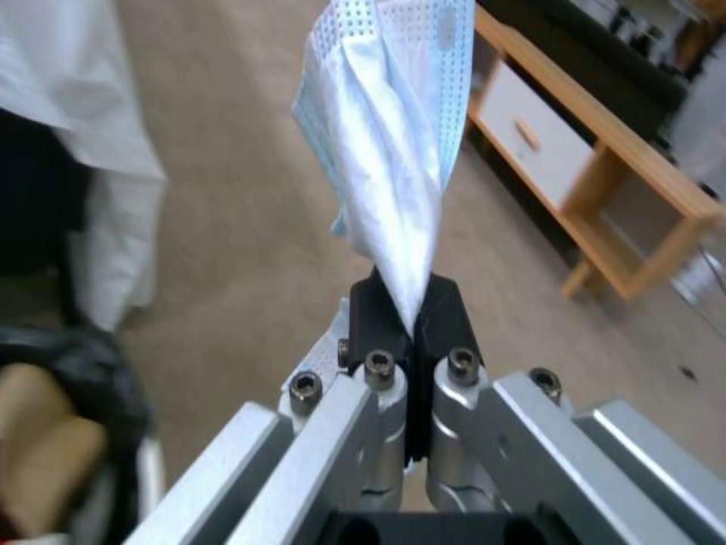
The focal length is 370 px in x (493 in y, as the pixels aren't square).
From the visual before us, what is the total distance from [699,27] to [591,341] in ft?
6.906

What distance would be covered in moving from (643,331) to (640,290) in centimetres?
33.6

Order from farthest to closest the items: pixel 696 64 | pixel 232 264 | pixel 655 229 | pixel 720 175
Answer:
1. pixel 720 175
2. pixel 696 64
3. pixel 655 229
4. pixel 232 264

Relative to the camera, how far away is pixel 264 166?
3.569ft

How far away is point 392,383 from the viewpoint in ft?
0.304

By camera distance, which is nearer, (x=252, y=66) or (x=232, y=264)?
(x=232, y=264)

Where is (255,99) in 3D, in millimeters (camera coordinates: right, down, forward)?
(-379, -459, 1275)

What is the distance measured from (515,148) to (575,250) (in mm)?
437

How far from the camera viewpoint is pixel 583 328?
47.98 inches

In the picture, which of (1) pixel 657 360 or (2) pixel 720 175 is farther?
(2) pixel 720 175

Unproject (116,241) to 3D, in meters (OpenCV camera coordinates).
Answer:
(-0.387, -0.039, 0.570)

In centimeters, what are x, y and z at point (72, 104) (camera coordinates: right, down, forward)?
(-33.2, -14.6, 41.5)

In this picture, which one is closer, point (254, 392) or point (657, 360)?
point (254, 392)

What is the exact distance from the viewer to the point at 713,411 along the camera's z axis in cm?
122.0

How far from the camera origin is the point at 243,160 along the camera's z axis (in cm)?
106.8

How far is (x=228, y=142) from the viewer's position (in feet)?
3.559

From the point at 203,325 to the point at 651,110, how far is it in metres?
1.553

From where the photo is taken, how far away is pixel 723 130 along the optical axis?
113.67 inches

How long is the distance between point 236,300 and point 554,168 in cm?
111.2

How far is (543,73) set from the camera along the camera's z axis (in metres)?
1.338

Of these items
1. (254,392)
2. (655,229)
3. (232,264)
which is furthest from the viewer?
(655,229)

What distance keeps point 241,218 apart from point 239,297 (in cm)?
20.4

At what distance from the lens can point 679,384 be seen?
123.7 centimetres
